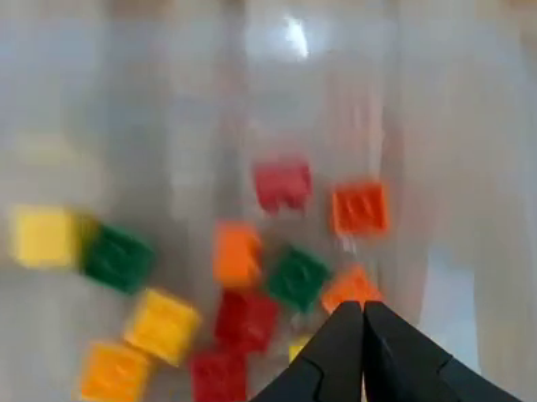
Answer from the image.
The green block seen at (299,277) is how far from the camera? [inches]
10.2

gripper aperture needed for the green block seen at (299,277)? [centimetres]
2.9

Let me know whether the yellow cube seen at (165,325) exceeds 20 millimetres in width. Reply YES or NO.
YES

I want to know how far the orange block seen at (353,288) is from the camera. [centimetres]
26.5

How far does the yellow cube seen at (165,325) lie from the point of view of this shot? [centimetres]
25.0

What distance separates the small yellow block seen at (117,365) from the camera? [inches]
9.9

